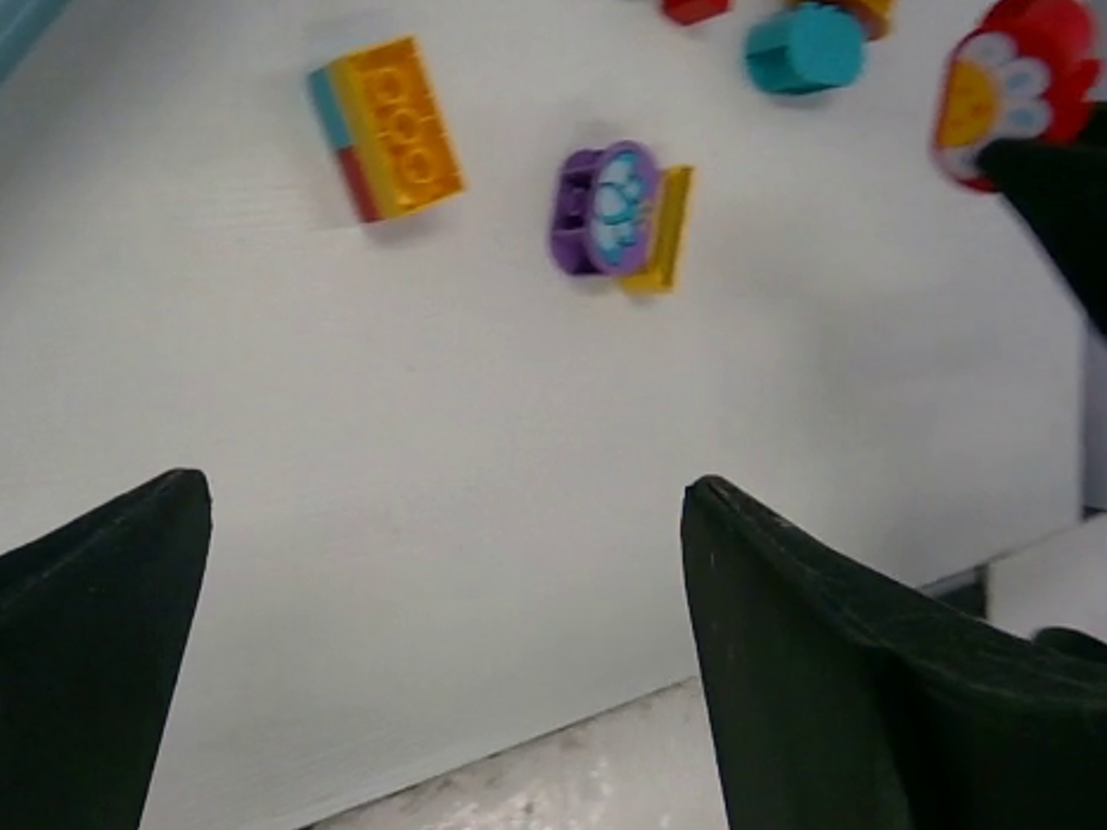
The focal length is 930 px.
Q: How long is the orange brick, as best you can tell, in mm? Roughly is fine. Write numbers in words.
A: Sixty-three millimetres
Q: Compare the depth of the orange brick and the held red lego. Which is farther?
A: The orange brick
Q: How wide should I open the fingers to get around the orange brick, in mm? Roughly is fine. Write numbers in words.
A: Thirty-five millimetres
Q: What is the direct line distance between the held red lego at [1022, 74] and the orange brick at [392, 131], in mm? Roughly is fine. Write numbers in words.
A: Two hundred eighteen millimetres
